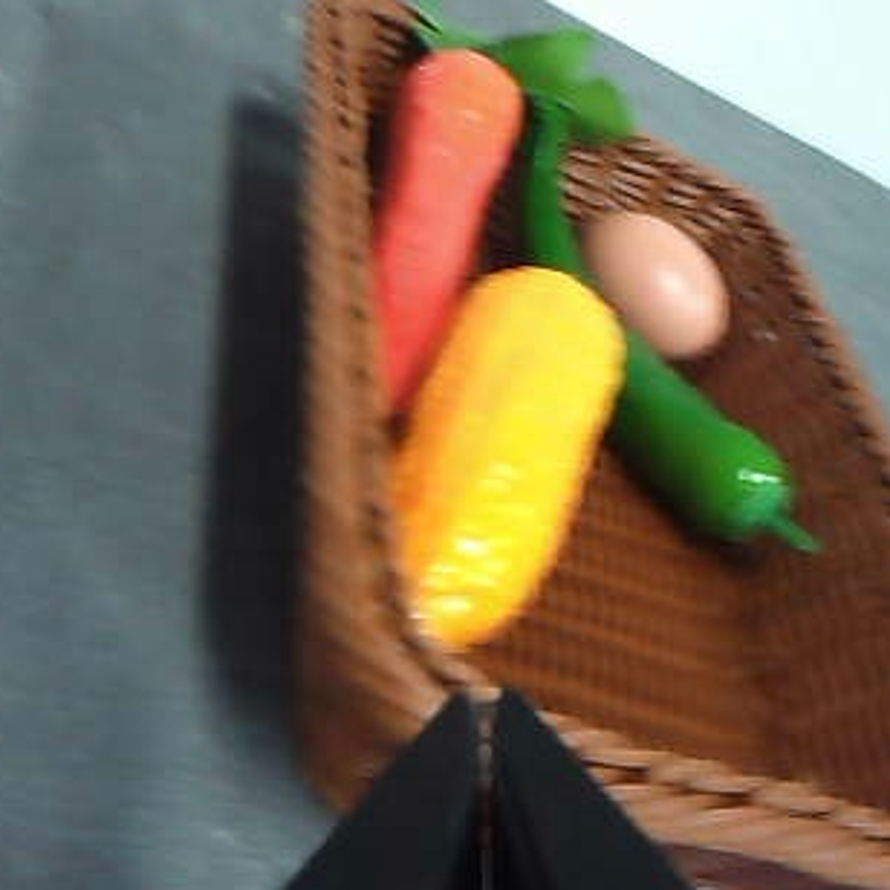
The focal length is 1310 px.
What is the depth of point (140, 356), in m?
0.335
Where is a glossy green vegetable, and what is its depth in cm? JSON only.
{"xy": [718, 475], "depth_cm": 37.6}
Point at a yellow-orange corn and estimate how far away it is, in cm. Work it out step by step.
Position in the image: (512, 403)
Opposite edges: (412, 426), (581, 486)
Apparent span = sqrt((581 - 412)^2 + (486 - 426)^2) = 179 px
True span: about 4.3 cm
Distance from the camera = focal length * true span / apparent span = 1310 * 4.3 / 179 = 31.5 cm
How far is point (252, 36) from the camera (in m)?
0.509
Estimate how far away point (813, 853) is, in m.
0.240
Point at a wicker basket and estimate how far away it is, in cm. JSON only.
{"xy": [822, 726], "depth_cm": 34.5}
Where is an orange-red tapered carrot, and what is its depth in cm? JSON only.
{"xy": [455, 122], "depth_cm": 39.2}
